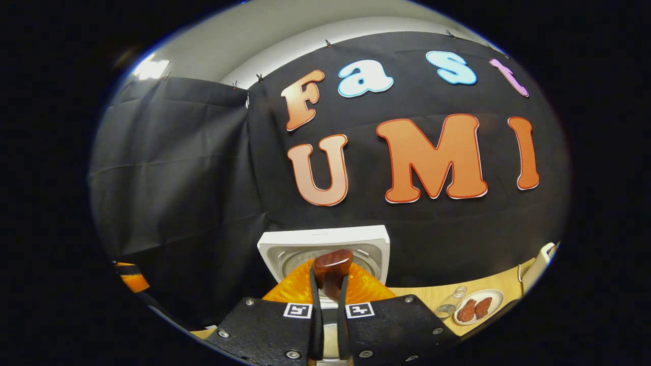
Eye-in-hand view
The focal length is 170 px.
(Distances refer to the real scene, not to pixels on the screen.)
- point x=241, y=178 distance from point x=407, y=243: 0.90m
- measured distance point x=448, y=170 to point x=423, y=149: 0.11m
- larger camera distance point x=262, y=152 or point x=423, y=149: point x=262, y=152
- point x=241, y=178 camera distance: 0.84m
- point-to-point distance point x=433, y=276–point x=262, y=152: 1.10m
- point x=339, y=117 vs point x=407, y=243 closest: point x=407, y=243
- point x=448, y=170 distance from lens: 0.41m
